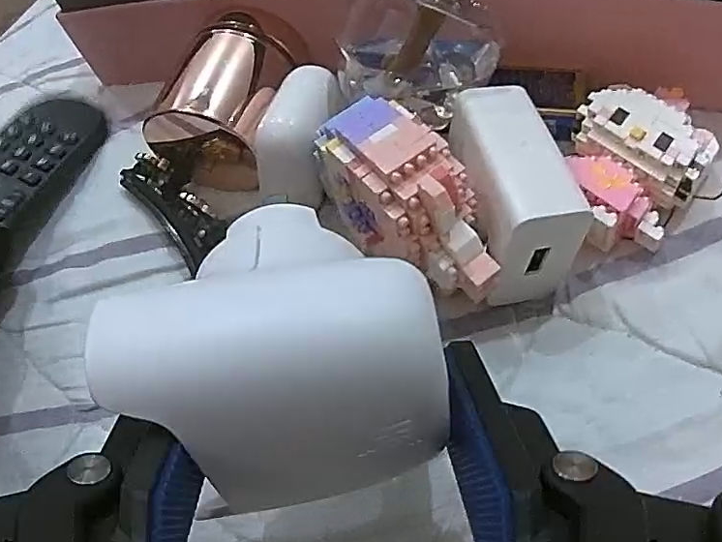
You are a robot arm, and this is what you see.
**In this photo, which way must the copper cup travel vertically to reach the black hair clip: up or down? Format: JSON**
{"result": "down"}

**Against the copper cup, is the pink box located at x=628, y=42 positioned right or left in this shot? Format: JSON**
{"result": "right"}

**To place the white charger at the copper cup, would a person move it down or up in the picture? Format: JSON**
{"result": "up"}

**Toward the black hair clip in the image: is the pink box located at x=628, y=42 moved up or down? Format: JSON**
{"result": "down"}

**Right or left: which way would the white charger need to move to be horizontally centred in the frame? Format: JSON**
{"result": "left"}

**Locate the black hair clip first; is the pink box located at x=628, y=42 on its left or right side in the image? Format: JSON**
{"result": "right"}

